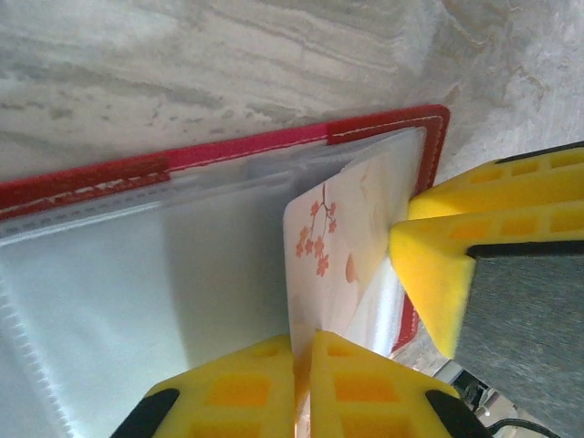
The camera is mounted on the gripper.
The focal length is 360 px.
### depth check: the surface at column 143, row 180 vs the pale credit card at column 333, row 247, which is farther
The pale credit card at column 333, row 247

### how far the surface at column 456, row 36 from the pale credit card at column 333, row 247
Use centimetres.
8.6 centimeters

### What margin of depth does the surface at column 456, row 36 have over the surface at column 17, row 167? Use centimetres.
6.4 centimeters

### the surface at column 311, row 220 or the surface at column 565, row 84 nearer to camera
The surface at column 311, row 220

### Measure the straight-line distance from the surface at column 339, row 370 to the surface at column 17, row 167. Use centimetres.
6.6 centimeters

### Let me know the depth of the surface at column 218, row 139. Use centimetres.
7.6 centimeters

